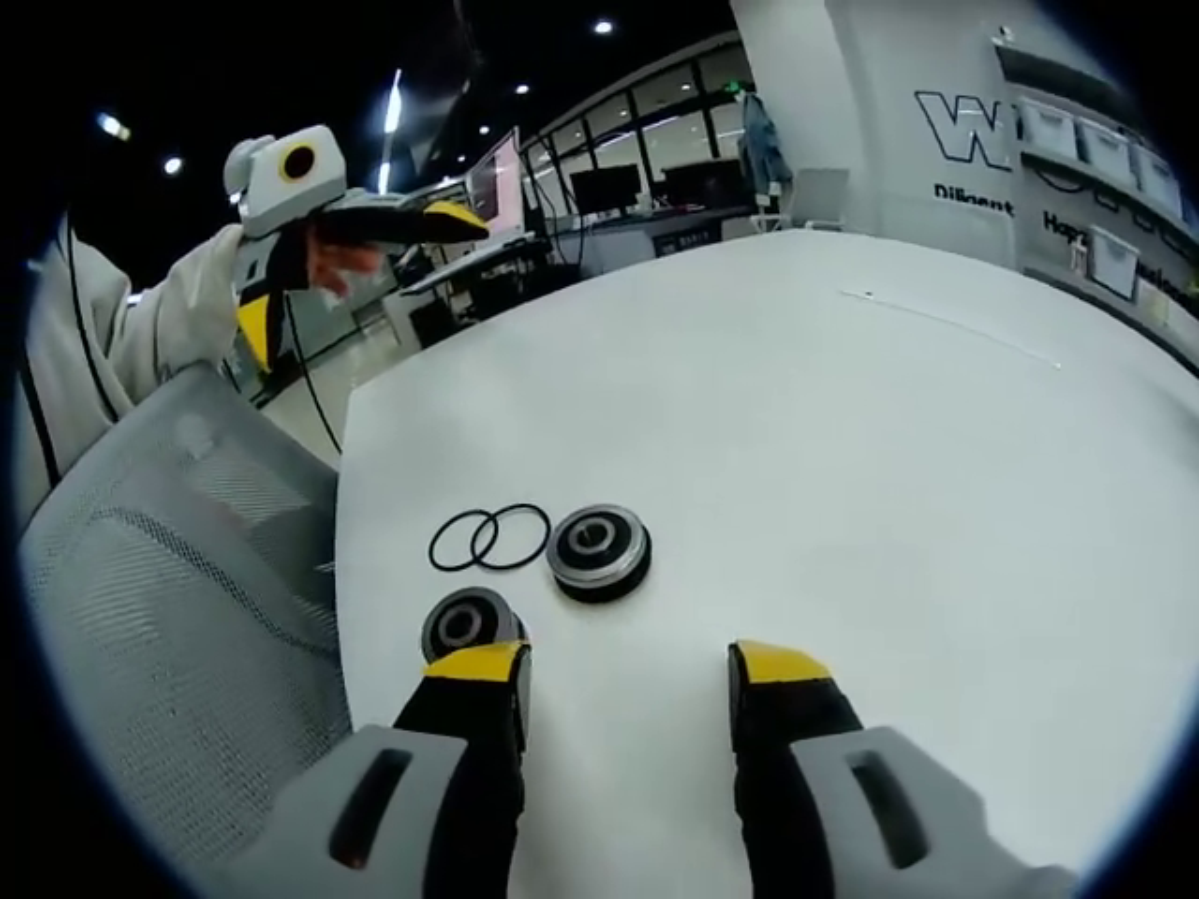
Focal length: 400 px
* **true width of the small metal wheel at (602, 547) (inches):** 1.6
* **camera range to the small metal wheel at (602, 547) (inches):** 5.9
